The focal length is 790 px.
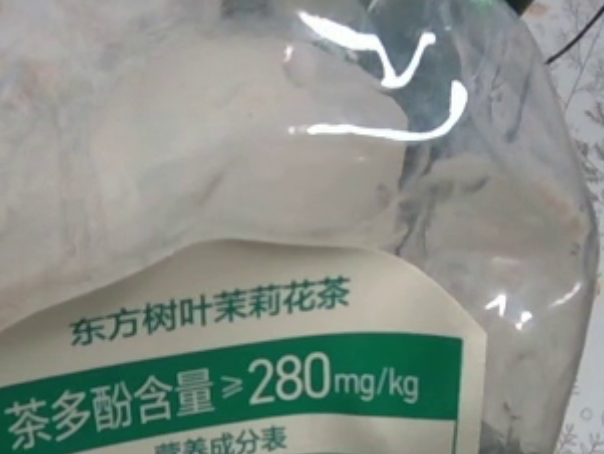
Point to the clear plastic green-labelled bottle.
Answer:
(251, 306)

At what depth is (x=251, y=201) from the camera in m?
0.070

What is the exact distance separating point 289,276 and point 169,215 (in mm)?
12

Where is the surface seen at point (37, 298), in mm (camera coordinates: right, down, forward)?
(-23, 6, 66)

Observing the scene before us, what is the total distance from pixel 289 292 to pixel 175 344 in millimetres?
11

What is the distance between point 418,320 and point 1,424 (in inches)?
1.50

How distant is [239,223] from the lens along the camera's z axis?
69mm

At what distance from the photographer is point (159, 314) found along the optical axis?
67 millimetres

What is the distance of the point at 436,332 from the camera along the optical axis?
0.071 meters

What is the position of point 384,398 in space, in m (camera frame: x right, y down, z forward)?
(0.007, 0.016, 0.071)

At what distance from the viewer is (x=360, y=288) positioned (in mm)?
69

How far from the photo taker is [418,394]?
0.072 m

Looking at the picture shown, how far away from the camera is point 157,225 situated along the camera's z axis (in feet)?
0.224

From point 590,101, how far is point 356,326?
0.541 m

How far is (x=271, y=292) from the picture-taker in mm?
68
